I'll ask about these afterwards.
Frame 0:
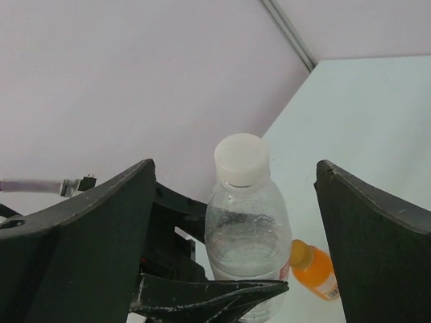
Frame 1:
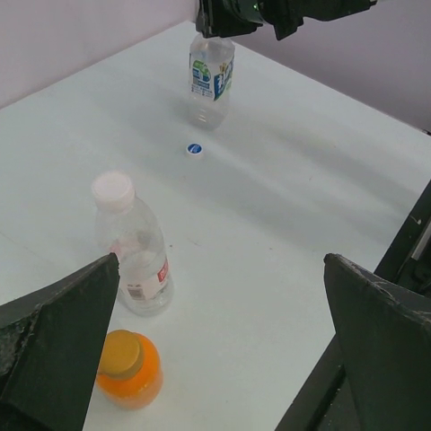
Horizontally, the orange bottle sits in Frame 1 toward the left.
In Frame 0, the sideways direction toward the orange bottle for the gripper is right.
